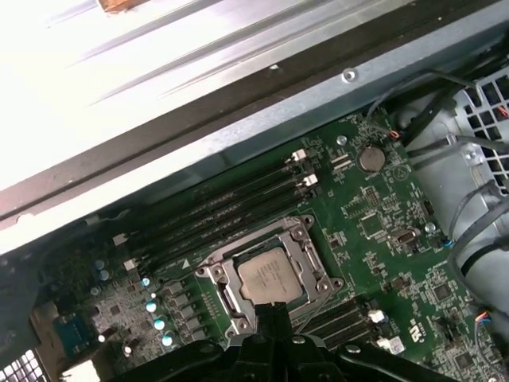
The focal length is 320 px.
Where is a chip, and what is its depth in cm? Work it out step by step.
Position in the image: (269, 278)
Edges: (242, 292), (293, 270)
Size in the image = √((293 - 242)² + (292 - 270)²) = 56 px
Physical size ≈ 4.3 cm
Depth = focal length · physical size / size in the image = 320 · 4.3 / 56 = 24.6 cm
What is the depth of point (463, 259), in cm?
26.4
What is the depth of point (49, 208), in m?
0.100
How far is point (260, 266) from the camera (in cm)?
24.2
